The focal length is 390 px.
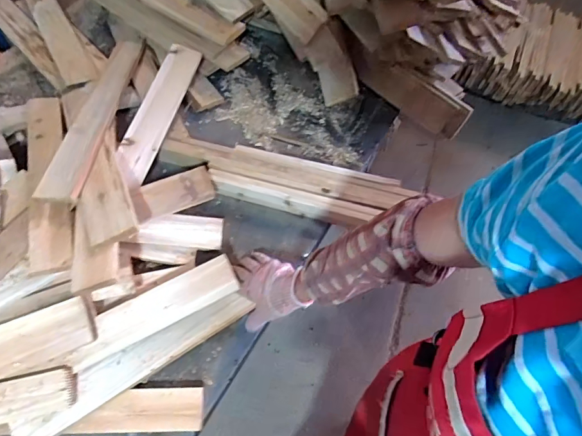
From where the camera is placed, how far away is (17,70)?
3.219 ft

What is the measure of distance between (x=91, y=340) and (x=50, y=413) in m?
0.125

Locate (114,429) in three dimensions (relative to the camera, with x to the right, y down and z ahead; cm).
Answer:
(-28.4, 34.0, 57.7)

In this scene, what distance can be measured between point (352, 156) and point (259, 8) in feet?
1.408

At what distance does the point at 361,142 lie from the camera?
907 millimetres

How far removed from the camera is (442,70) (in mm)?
892

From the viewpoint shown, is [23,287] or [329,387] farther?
[329,387]

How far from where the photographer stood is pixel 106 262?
1.907ft

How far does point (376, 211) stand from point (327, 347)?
0.720 meters

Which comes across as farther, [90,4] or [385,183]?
[90,4]

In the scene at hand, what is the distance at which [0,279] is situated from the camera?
1.894 feet

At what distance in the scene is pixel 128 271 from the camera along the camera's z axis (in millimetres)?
643

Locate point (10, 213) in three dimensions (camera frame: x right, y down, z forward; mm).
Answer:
(-502, -7, 654)

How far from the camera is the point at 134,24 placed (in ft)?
3.256

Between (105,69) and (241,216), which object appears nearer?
(241,216)

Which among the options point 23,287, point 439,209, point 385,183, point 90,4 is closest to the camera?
point 439,209

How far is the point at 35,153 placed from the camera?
0.730 metres

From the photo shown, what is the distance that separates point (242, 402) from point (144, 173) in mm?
837

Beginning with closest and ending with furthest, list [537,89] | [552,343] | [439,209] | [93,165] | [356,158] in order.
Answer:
[552,343] < [439,209] < [93,165] < [356,158] < [537,89]

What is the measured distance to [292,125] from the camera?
94.2cm

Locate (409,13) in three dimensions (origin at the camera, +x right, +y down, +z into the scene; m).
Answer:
(0.219, -0.385, 0.774)

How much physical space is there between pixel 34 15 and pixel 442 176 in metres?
1.576

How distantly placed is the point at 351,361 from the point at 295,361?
0.194 meters
